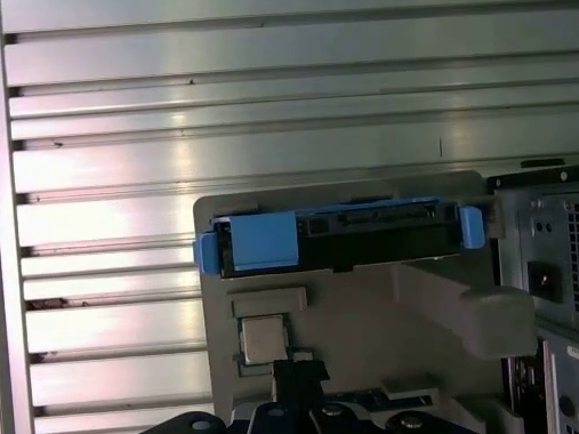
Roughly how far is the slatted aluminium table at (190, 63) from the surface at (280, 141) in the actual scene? ~8.9 centimeters.
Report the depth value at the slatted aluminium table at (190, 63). ~33.4 centimeters.
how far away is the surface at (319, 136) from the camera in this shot ~34.2 centimeters.
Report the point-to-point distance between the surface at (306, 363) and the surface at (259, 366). ~17.7 centimeters.
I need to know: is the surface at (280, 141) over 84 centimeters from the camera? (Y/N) N.
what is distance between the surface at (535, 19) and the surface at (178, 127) ~28.6 centimeters.
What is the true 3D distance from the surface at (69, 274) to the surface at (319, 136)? ~21.4 centimeters.
